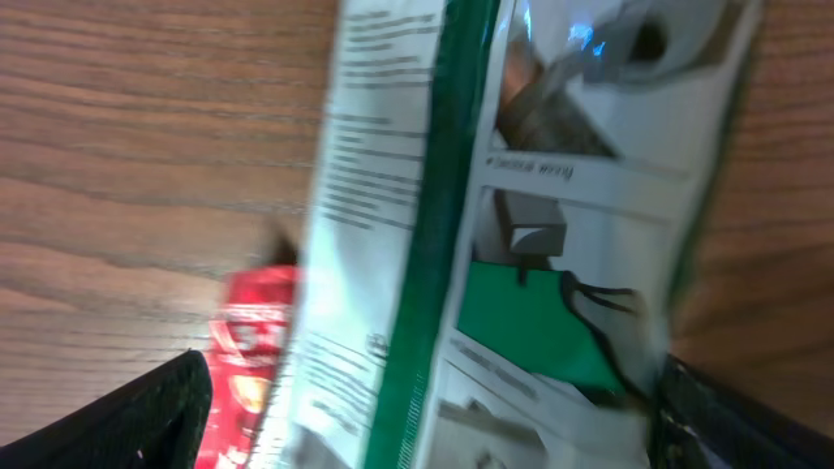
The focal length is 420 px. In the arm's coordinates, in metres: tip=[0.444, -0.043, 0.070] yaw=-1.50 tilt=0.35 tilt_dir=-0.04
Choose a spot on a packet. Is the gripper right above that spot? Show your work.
Packet: at (523, 132)
Where the gripper would land: (407, 324)
Gap right in the image ≈ 0.037 m
Gap up in the image ≈ 0.064 m
Image right, in the arm's axes = (cos(yaw), sin(yaw)) = (cos(-1.50), sin(-1.50)) = (0.071, -0.997)
Image up, in the arm's axes = (-sin(yaw), cos(yaw)) = (0.997, 0.071)
Move = gap right * image right + gap up * image up = 0.037 * (0.071, -0.997) + 0.064 * (0.997, 0.071) = (0.066, -0.032) m
New position = tip + move = (0.444, -0.043) + (0.066, -0.032) = (0.510, -0.075) m
Distance to move = sqrt(0.066^2 + (-0.032)^2) = 0.073 m
Lined up (within 0.02 m)? 0.073 >= 0.02, so no
